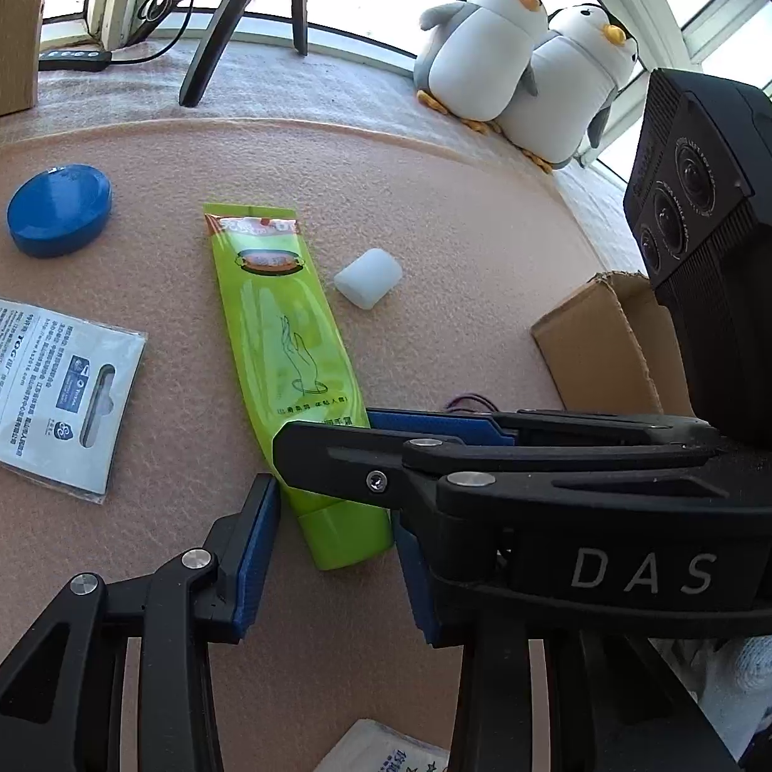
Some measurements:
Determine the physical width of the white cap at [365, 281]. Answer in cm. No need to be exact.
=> Looks like 2 centimetres.
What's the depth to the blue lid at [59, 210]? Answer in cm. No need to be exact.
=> The blue lid at [59, 210] sits about 12 centimetres away.
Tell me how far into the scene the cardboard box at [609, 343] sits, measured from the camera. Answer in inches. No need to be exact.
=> I'd estimate 7 inches.
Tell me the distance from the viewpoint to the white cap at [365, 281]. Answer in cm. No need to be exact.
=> About 17 centimetres from the camera.
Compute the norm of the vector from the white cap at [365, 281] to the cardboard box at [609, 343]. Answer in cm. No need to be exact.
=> It comes to 14 centimetres.
